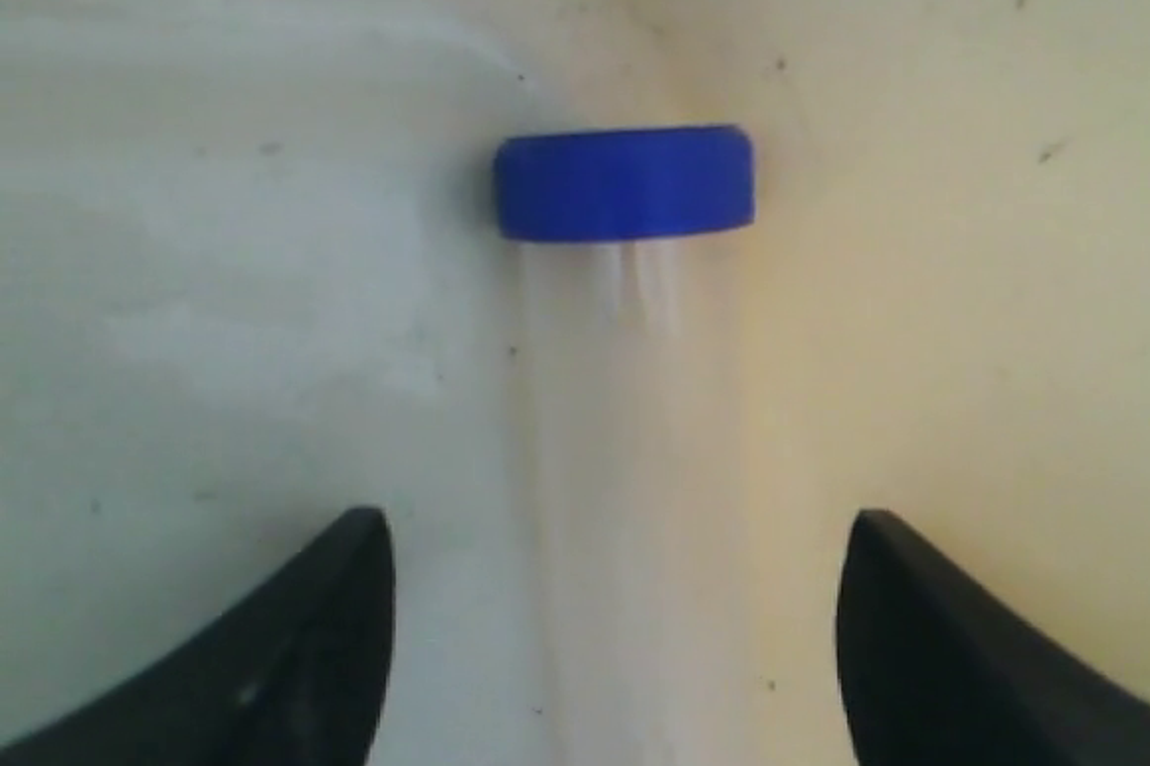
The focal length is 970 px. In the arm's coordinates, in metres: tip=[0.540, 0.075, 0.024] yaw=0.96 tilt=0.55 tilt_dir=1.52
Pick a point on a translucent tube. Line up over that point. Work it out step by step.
Translucent tube: at (604, 466)
Going straight down, the gripper lands at: (548, 529)
Offset right in the picture ≈ 0.008 m
Offset up in the picture ≈ 0.009 m
Picture right, in the arm's axes = (cos(yaw), sin(yaw)) = (cos(0.96), sin(0.96)) = (0.574, 0.819)
Picture up, in the arm's axes = (-sin(yaw), cos(yaw)) = (-0.819, 0.574)
Move = offset right × picture right + offset up × picture up = 0.008 × (0.574, 0.819) + 0.009 × (-0.819, 0.574) = (-0.003, 0.012) m
Target = tip + move = (0.540, 0.075) + (-0.003, 0.012) = (0.537, 0.087) m
Distance to move = √((-0.003)² + 0.012²) = 0.012 m
Lined up before moving (within 0.02 m)? 0.012 < 0.02, so yes
